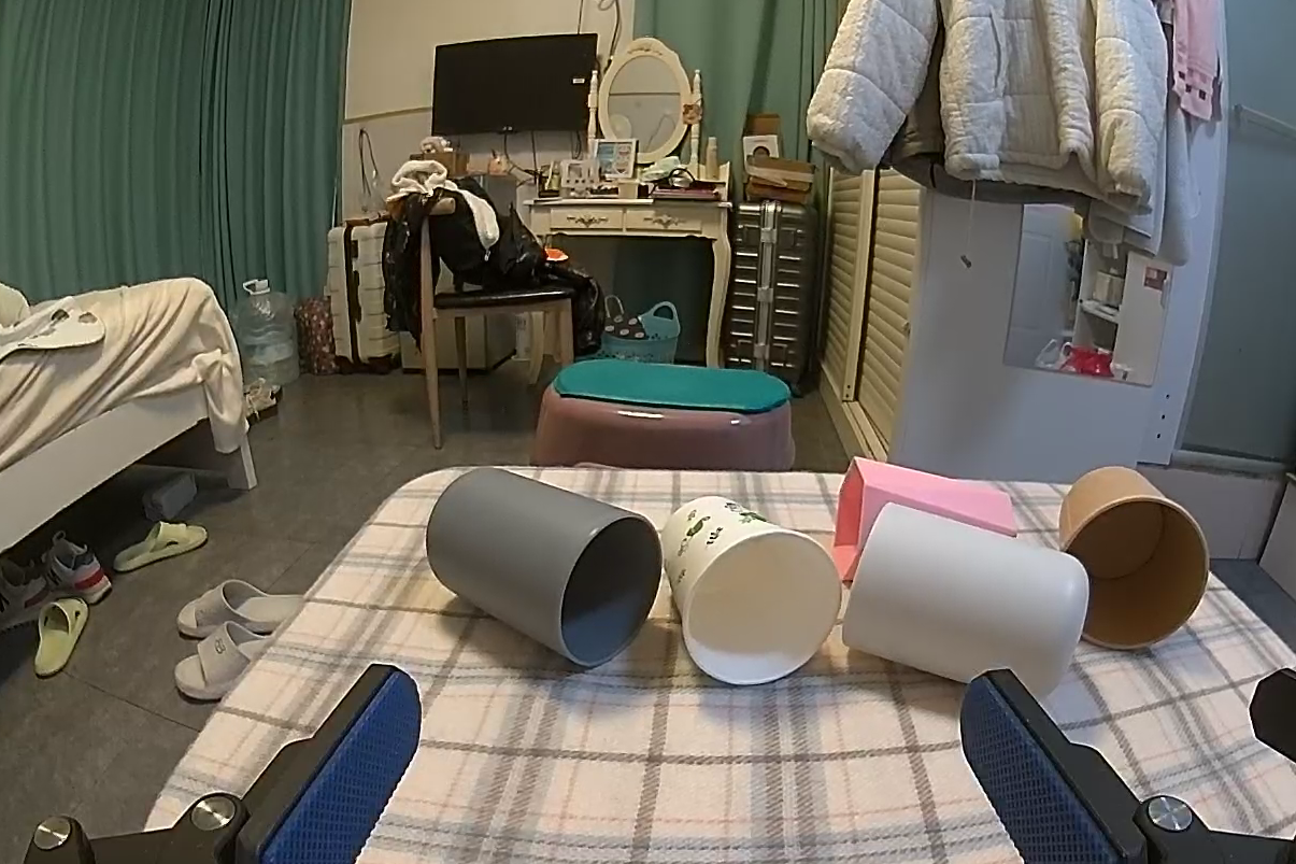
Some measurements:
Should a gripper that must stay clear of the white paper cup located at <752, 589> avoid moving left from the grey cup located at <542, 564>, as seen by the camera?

no

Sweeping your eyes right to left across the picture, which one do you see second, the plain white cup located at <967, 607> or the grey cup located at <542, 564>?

the grey cup

